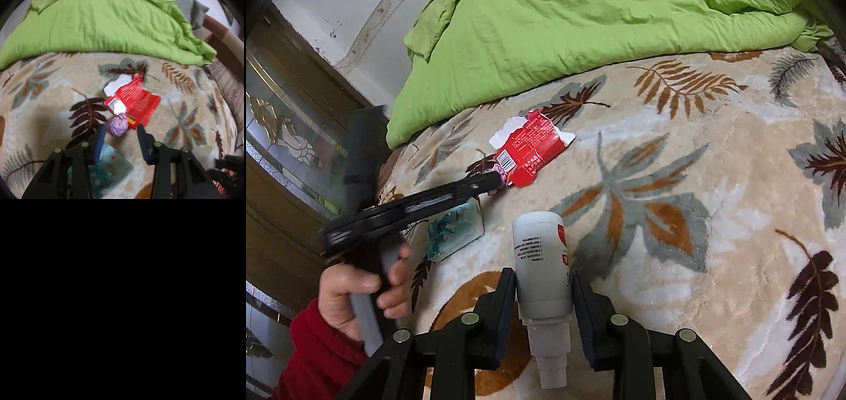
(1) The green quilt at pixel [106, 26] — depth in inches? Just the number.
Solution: 8.6
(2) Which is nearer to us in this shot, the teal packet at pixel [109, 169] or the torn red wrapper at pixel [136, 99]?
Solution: teal packet
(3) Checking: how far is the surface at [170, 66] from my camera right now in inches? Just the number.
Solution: 11.6
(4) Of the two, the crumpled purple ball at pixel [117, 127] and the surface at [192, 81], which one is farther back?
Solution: surface at [192, 81]
